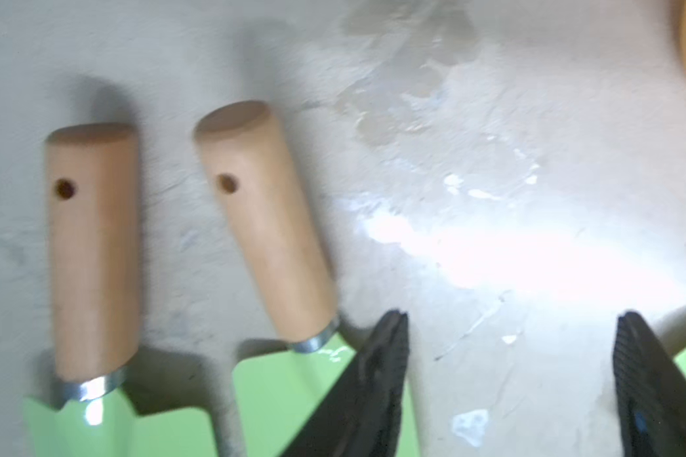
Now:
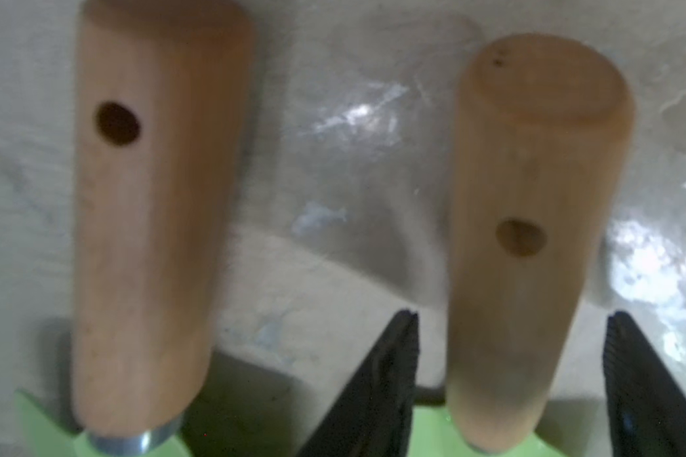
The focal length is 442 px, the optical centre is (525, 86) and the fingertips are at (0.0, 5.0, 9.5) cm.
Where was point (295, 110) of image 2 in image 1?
[167, 175]
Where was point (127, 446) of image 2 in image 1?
[86, 389]
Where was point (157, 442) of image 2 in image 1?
[107, 391]
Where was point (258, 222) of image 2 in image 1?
[159, 248]
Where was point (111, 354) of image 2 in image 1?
[73, 320]
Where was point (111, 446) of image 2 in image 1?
[76, 391]
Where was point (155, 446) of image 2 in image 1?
[106, 394]
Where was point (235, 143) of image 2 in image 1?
[129, 194]
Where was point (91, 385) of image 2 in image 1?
[63, 344]
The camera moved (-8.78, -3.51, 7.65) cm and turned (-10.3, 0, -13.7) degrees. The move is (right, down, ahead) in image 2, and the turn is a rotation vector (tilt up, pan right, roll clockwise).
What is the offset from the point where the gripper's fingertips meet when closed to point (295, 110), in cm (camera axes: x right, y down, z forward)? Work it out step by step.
Match in image 1: (167, 175)
Lens distortion: small
Without the rotation = (167, 175) rotated by (10.3, 0, 13.7) degrees = (166, 9)
Parallax in x = 166 − 295 = -129 px
Pixels from centre = 166 − 525 = -359 px
Depth = (focal length × move right − pixels from centre × move ahead) ÷ parallax = (442 × (-8.78) − (-359) × 7.65) ÷ (-129) = (-3880.76 − (-2746.35)) ÷ (-129) = -1134.41 ÷ (-129) = 8.8 cm
Right of the camera = (x − centre x) × depth ÷ focal length = (295 − 525) × 8.8 ÷ 442 = -4.6 cm
Down from the camera = (y − centre y) × depth ÷ focal length = (110 − 86) × 8.8 ÷ 442 = 0.5 cm
Offset = (right, down, depth) − fingertips = (-4.6, 0.5, 8.8) − (0.0, 5.0, 9.5) = (-4.6, -4.5, -0.7) cm
Between the fingers? no
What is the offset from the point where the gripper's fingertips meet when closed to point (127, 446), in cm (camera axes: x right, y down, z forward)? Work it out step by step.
Match in image 1: (86, 389)
Lens distortion: small
Without the rotation = (86, 389) rotated by (10.3, 0, 13.7) degrees = (74, 185)
Parallax in y = 185 − 446 = -261 px
Pixels from centre = 185 − 86 = 99 px
Depth = (focal length × move down − pixels from centre × move ahead) ÷ parallax = (442 × (-3.51) − 99 × 7.65) ÷ (-261) = (-1551.42 − 757.35) ÷ (-261) = -2308.77 ÷ (-261) = 8.8 cm
Right of the camera ≈ -8.0 cm
Down from the camera ≈ 6.8 cm
Offset = (right, down, depth) − fingertips = (-8.0, 6.8, 8.8) − (0.0, 5.0, 9.5) = (-8.0, 1.8, -0.7) cm
Between the fingers? no
